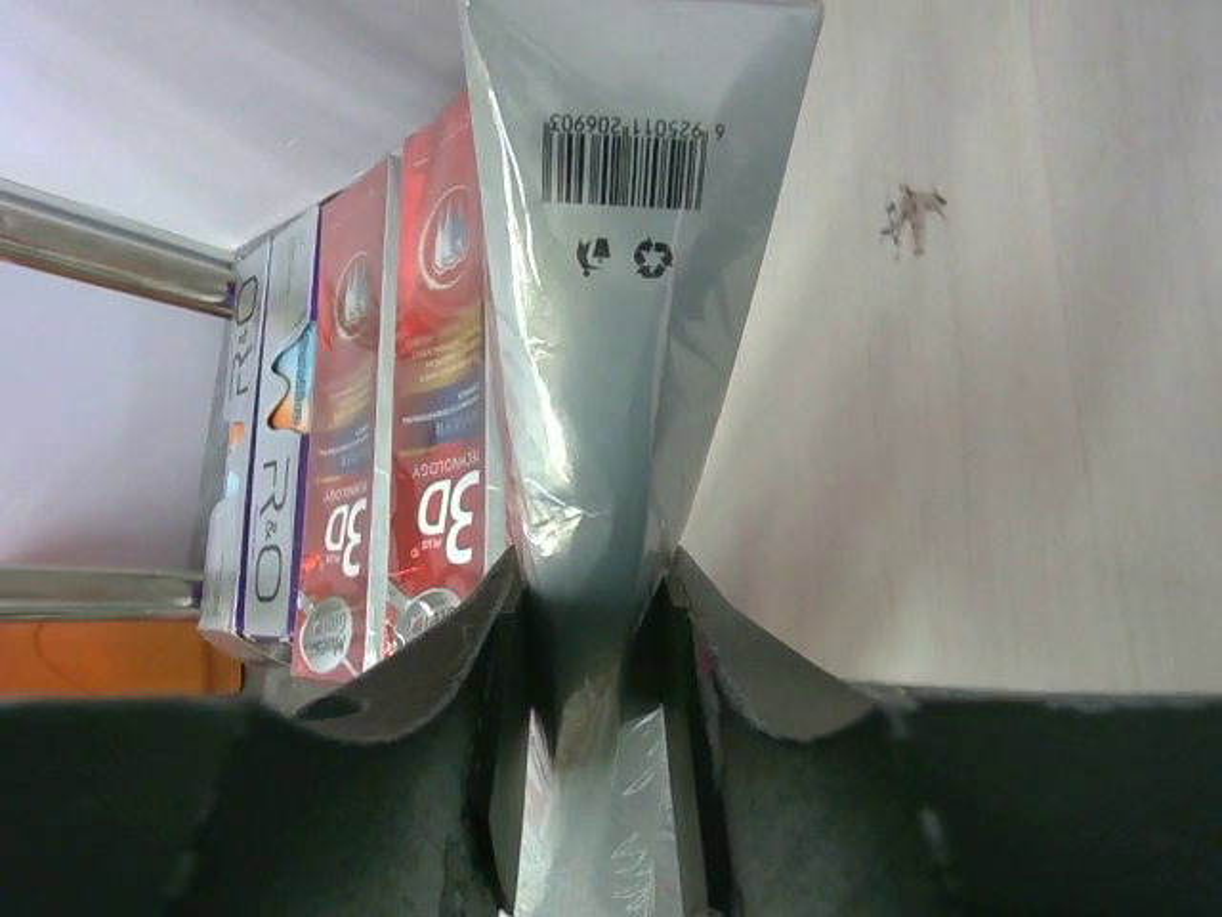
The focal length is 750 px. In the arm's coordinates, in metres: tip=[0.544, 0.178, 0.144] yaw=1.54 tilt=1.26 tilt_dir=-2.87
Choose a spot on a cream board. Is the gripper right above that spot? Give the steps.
Cream board: pixel (961, 491)
Going straight down, the gripper lands at: (764, 587)
Offset right in the picture ≈ 0.052 m
Offset up in the picture ≈ 0.017 m
Picture right, in the arm's axes = (cos(yaw), sin(yaw)) = (cos(1.54), sin(1.54)) = (0.031, 1.000)
Picture up, in the arm's axes = (-sin(yaw), cos(yaw)) = (-1.000, 0.031)
Move = offset right · picture right + offset up · picture up = 0.052 · (0.031, 1.000) + 0.017 · (-1.000, 0.031) = (-0.015, 0.053) m
New position = tip + move = (0.544, 0.178) + (-0.015, 0.053) = (0.529, 0.231) m
Length of the move = √((-0.015)² + 0.053²) = 0.055 m
Lined up (within 0.02 m)? 0.055 ≥ 0.02, so no
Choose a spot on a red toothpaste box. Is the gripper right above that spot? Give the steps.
Red toothpaste box: pixel (440, 335)
Going straight down, the gripper lands at: (764, 587)
Offset right in the picture ≈ -0.091 m
Offset up in the picture ≈ 0.085 m
Picture right, in the arm's axes = (cos(yaw), sin(yaw)) = (cos(1.54), sin(1.54)) = (0.031, 1.000)
Picture up, in the arm's axes = (-sin(yaw), cos(yaw)) = (-1.000, 0.031)
Move = offset right · picture right + offset up · picture up = -0.091 · (0.031, 1.000) + 0.085 · (-1.000, 0.031) = (-0.088, -0.088) m
New position = tip + move = (0.544, 0.178) + (-0.088, -0.088) = (0.456, 0.090) m
Length of the move = √((-0.088)² + (-0.088)²) = 0.124 m
Lined up (within 0.02 m)? 0.124 ≥ 0.02, so no
